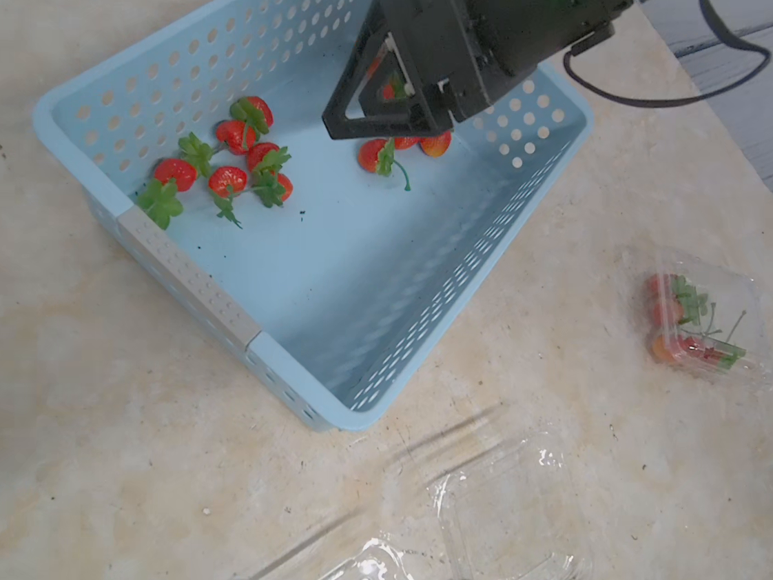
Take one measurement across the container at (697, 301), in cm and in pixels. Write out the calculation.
True size ≈ 11.5 cm
Edges: (639, 295), (767, 342)
Apparent size = sqrt((767 - 639)^2 + (342 - 295)^2) = 136 px
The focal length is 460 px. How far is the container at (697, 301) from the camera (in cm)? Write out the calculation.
Depth = focal length * true size / apparent size = 460 * 11.5 / 136 = 38.9 cm
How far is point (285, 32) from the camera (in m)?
0.324
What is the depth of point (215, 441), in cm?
26.4
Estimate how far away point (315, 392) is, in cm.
20.4
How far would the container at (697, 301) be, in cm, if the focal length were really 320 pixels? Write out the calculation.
Depth = focal length * true size / apparent size = 320 * 11.5 / 136 = 27.1 cm
